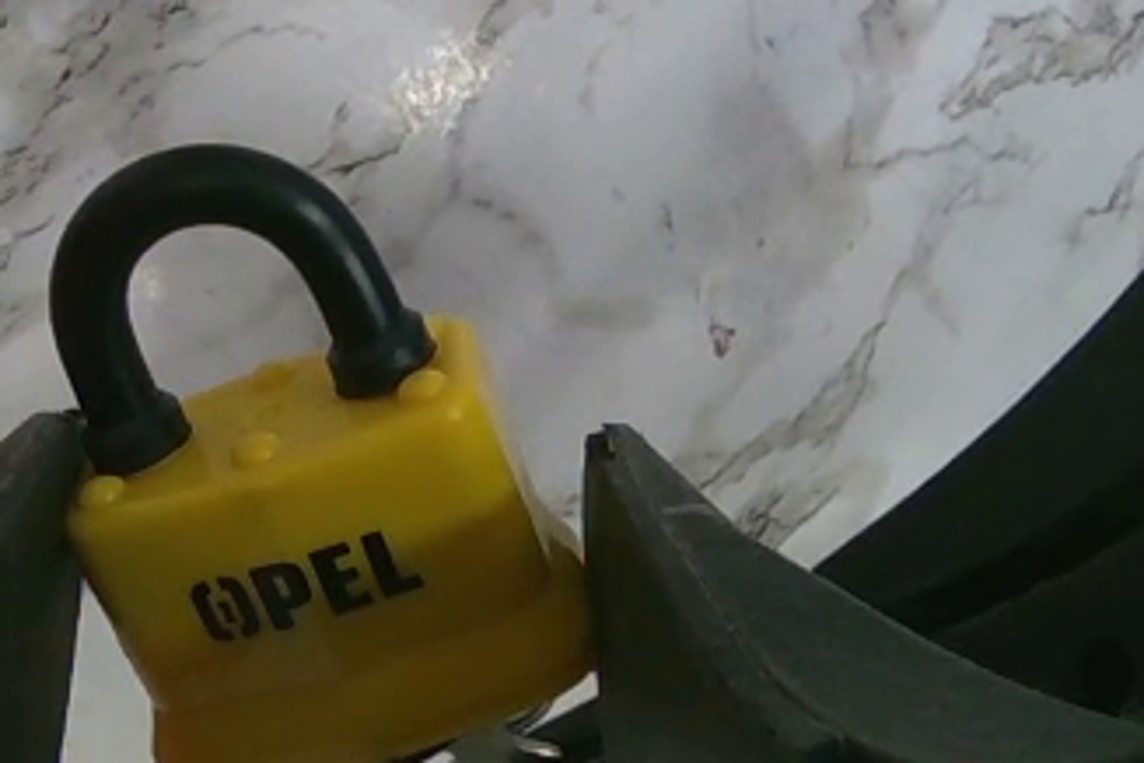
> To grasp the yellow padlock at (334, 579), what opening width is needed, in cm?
About 4.3 centimeters.
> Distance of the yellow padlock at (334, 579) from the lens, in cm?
Maybe 13.1 centimeters.
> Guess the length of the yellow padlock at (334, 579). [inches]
About 2.5 inches, I think.
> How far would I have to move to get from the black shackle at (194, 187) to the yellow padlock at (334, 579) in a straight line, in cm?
They're about 3.9 centimeters apart.
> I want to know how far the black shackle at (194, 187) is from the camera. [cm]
About 12.7 centimeters.
